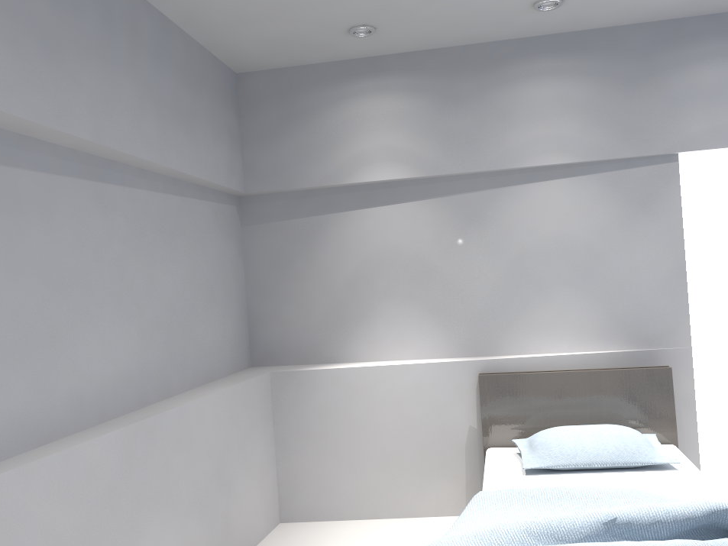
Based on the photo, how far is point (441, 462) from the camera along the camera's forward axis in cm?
393

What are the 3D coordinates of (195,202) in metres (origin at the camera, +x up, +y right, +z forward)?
(0.39, -0.93, 3.72)

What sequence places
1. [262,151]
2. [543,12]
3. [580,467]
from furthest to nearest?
1. [262,151]
2. [543,12]
3. [580,467]

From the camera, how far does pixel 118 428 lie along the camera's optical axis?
8.53 ft

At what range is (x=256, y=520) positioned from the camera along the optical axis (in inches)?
146

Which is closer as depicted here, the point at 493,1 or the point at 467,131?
the point at 493,1

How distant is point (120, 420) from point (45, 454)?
0.54 meters

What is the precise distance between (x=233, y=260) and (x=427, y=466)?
67.1 inches

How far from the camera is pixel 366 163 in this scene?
4099 millimetres

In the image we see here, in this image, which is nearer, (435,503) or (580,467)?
(580,467)

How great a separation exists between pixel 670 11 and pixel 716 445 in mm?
3167

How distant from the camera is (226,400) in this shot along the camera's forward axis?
3467 mm

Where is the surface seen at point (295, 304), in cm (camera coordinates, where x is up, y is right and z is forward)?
(-20, -43, 429)

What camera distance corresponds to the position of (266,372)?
403 centimetres

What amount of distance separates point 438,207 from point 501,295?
2.13 feet

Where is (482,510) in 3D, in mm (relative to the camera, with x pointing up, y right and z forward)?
(-934, 466, 2654)

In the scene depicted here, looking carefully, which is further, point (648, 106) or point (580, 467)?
point (648, 106)

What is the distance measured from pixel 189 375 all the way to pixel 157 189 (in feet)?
3.17

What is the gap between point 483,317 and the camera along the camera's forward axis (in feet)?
13.3

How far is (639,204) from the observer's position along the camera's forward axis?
12.7 feet

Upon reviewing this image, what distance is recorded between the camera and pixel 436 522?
151 inches

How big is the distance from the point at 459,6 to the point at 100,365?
241 centimetres

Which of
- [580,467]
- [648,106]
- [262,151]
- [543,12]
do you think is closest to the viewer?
[580,467]
